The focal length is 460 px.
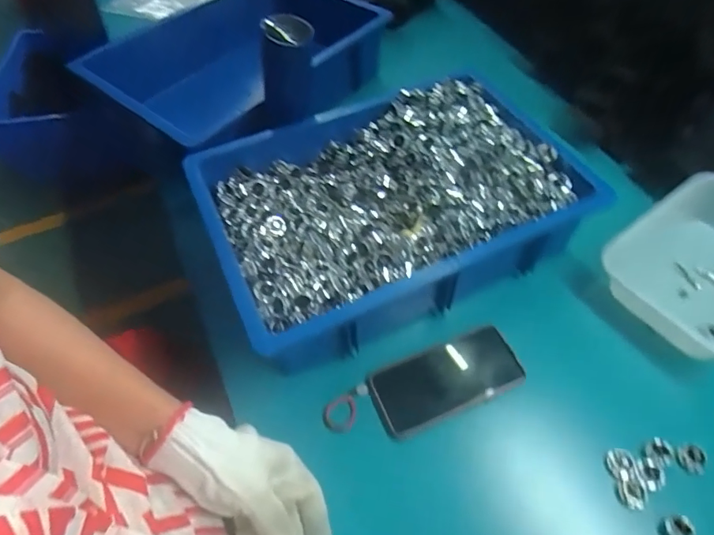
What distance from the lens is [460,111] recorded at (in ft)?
2.22

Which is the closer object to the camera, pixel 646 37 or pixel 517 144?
pixel 517 144

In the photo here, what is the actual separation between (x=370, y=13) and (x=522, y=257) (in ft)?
2.08

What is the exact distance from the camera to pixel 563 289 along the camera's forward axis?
622 millimetres

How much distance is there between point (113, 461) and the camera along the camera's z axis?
31.0cm

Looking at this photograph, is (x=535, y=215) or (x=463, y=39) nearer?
(x=535, y=215)

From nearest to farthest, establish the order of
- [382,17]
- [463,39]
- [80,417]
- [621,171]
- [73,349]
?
[80,417]
[73,349]
[621,171]
[382,17]
[463,39]

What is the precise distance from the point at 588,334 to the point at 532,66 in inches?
26.75

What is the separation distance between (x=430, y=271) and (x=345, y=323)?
0.11 m

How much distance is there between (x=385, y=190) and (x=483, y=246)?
0.581 feet

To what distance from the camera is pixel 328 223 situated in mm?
564

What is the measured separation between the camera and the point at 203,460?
0.35 metres

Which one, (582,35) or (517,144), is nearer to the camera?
(517,144)

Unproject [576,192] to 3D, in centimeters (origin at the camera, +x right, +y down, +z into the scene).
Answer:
(28.6, -9.7, 59.2)

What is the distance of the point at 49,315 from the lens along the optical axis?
37.5 centimetres

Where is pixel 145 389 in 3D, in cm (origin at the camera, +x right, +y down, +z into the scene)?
(-16.7, 9.7, 37.2)

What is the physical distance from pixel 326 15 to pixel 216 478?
987 millimetres

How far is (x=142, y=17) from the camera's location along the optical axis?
1.16 m

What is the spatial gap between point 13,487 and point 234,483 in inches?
6.54

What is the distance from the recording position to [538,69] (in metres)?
1.03

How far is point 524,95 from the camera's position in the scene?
3.104 ft

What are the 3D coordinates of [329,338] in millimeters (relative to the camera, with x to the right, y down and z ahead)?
(-28, 74, 486)

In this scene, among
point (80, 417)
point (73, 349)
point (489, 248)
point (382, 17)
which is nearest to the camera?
point (80, 417)
